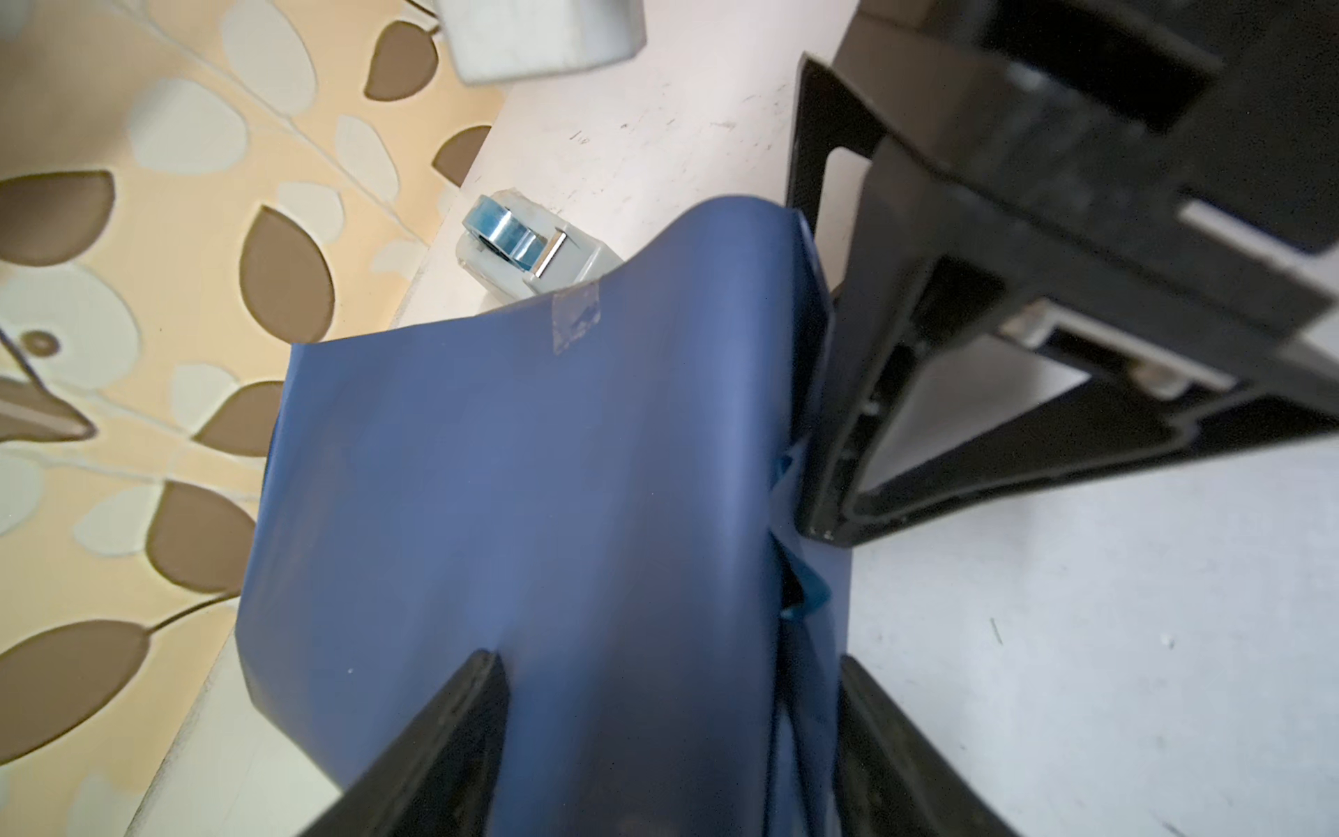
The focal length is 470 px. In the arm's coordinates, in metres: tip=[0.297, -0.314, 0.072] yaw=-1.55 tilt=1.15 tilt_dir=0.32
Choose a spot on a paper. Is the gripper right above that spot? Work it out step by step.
Paper: at (542, 506)
Going straight down, the gripper lands at: (668, 680)
Error right in the image ~ -0.024 m
Error up in the image ~ 0.036 m
Image right, in the arm's axes = (cos(yaw), sin(yaw)) = (cos(-1.55), sin(-1.55)) = (0.021, -1.000)
Image up, in the arm's axes = (-sin(yaw), cos(yaw)) = (1.000, 0.021)
Move = error right * image right + error up * image up = -0.024 * (0.021, -1.000) + 0.036 * (1.000, 0.021) = (0.035, 0.025) m
Target = tip + move = (0.297, -0.314) + (0.035, 0.025) = (0.332, -0.289) m
Length of the move = sqrt(0.035**2 + 0.025**2) = 0.043 m
Lined up (within 0.02 m)? 0.043 >= 0.02, so no
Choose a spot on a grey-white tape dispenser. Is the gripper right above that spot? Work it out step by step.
Grey-white tape dispenser: at (523, 252)
Going straight down, the gripper lands at: (668, 680)
Error right in the image ~ -0.103 m
Error up in the image ~ 0.209 m
Image right, in the arm's axes = (cos(yaw), sin(yaw)) = (cos(-1.55), sin(-1.55)) = (0.021, -1.000)
Image up, in the arm's axes = (-sin(yaw), cos(yaw)) = (1.000, 0.021)
Move = error right * image right + error up * image up = -0.103 * (0.021, -1.000) + 0.209 * (1.000, 0.021) = (0.207, 0.107) m
Target = tip + move = (0.297, -0.314) + (0.207, 0.107) = (0.504, -0.207) m
Length of the move = sqrt(0.207**2 + 0.107**2) = 0.233 m
Lined up (within 0.02 m)? 0.233 >= 0.02, so no
